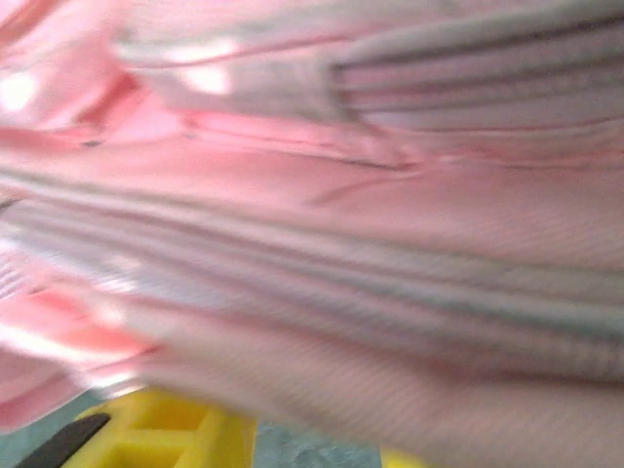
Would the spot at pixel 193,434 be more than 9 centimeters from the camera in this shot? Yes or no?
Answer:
no
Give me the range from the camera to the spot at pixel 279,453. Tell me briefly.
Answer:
20.4 centimeters.
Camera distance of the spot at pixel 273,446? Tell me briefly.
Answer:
Estimated at 20.7 centimeters.
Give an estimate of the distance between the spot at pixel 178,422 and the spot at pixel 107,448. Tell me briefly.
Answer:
Roughly 1.8 centimeters in a straight line.
